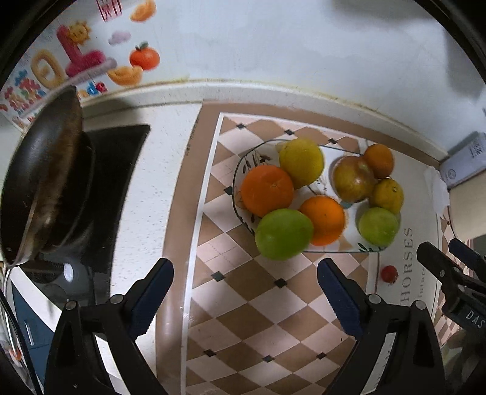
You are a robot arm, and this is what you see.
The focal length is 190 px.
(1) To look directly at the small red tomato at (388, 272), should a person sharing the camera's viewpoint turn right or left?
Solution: right
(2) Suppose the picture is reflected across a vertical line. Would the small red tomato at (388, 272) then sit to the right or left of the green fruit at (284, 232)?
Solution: left
